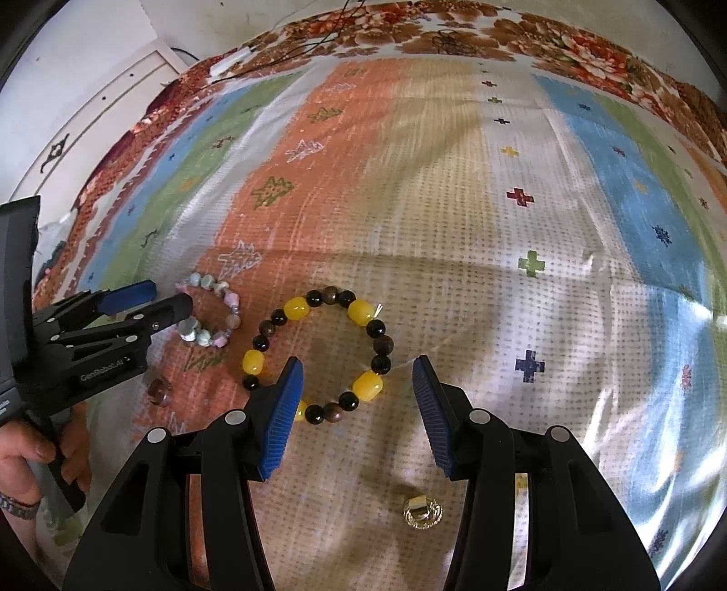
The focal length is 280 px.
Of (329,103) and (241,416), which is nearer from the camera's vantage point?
(241,416)

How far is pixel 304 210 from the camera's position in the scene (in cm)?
19.4

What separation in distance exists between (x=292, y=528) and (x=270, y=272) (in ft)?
0.504

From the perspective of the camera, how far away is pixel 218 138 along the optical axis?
0.305 metres

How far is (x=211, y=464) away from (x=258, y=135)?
0.335m

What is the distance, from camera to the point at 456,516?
9.2cm

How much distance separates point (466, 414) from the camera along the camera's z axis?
0.248 ft

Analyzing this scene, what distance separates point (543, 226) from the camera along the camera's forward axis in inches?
5.77

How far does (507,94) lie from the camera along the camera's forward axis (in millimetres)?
236

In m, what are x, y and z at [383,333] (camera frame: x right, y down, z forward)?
(0.010, 0.018, 0.138)

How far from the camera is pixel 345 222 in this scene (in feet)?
0.588

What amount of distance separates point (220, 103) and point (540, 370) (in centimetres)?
63.2

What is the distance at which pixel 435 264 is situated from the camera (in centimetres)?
15.1

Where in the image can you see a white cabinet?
[91,118]

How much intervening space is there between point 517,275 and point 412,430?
0.098m

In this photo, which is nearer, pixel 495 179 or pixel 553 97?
pixel 495 179

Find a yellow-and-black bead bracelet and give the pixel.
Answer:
[317,355]

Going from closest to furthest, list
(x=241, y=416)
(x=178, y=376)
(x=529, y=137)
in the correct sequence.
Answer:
(x=241, y=416) < (x=178, y=376) < (x=529, y=137)

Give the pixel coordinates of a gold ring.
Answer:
(423, 513)

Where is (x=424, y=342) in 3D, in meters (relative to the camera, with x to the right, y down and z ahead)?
(0.031, 0.022, 0.134)
